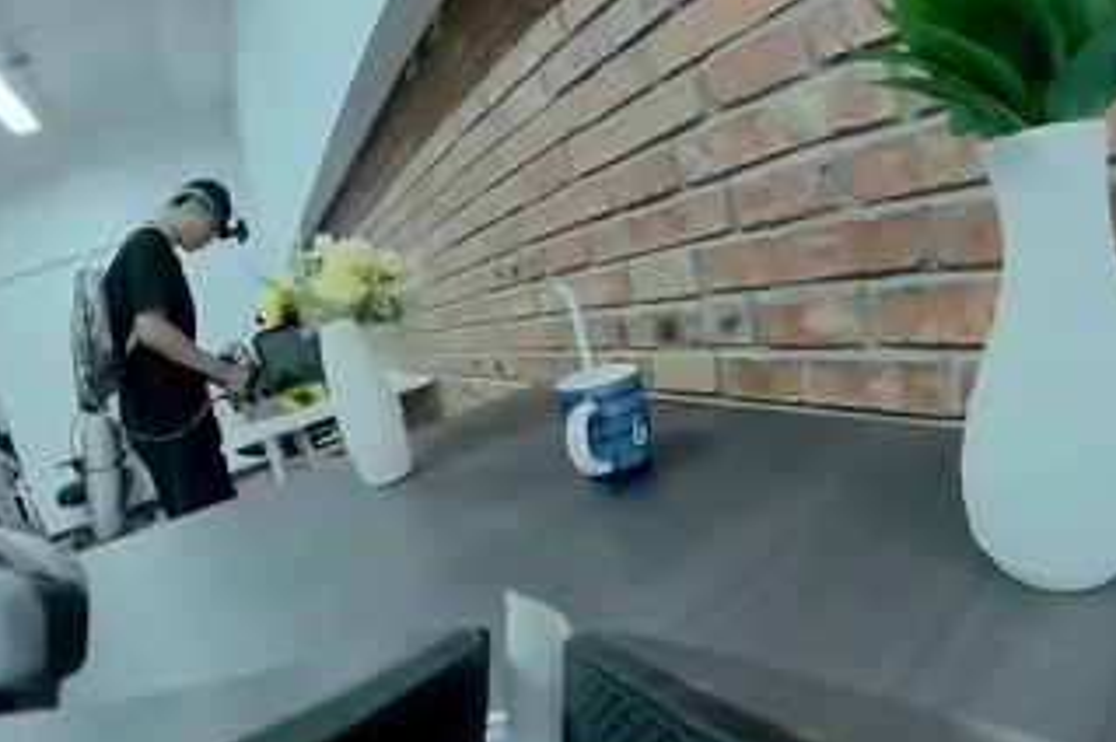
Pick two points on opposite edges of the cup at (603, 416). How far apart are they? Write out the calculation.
Physical size ≈ 9.9 cm
Edges: (597, 370), (613, 484)
Size in pixels = √((613 − 597)² + (484 − 370)²) = 115 px
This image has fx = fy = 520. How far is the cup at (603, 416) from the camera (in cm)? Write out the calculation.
Distance from the camera = focal length × physical size / size in pixels = 520 × 9.9 / 115 = 44.8 cm
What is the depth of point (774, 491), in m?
0.361
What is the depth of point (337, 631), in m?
0.337
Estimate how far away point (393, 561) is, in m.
0.425
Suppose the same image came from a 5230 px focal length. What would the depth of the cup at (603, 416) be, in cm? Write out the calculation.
Distance from the camera = focal length × physical size / size in pixels = 5230 × 9.9 / 115 = 450.2 cm
